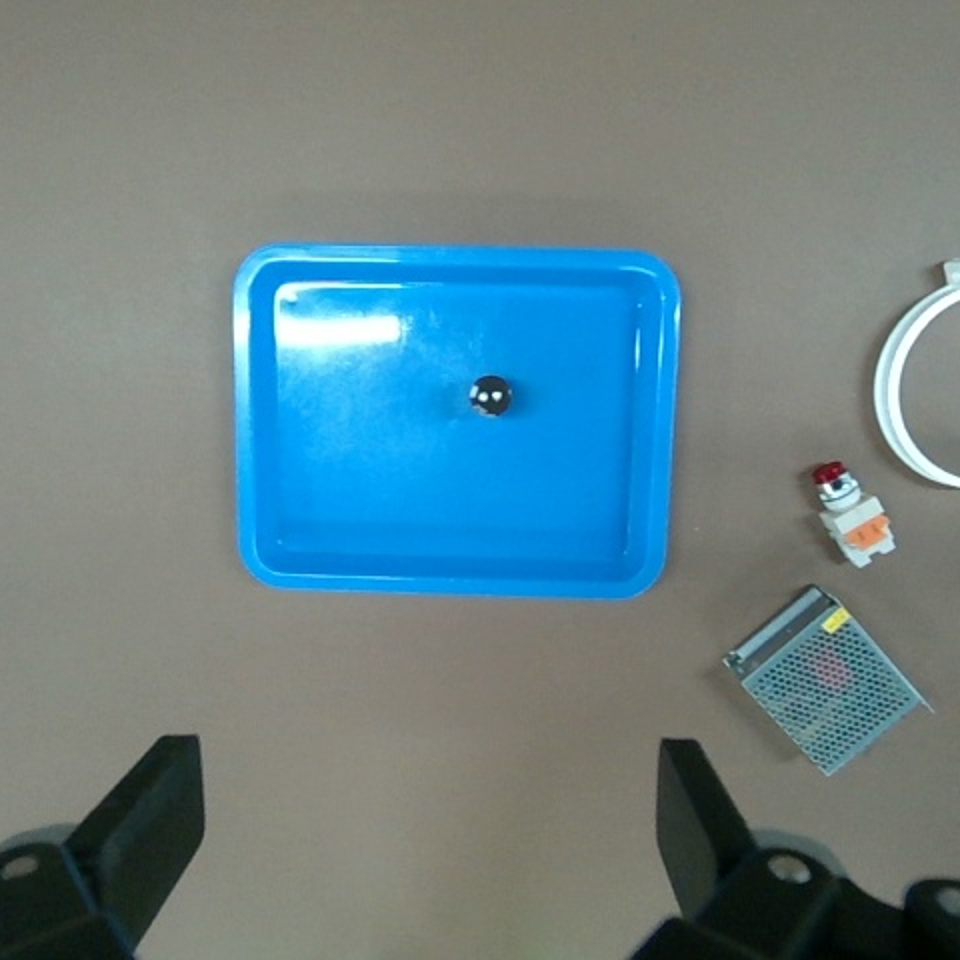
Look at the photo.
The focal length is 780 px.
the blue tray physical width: 0.333 m.
